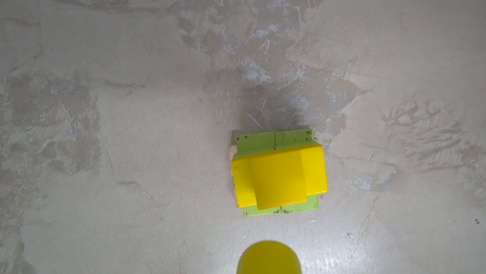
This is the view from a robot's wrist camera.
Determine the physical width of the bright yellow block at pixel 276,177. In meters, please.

0.034

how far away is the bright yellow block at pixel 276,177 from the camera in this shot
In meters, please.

0.156

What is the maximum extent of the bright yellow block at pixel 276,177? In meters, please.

0.060

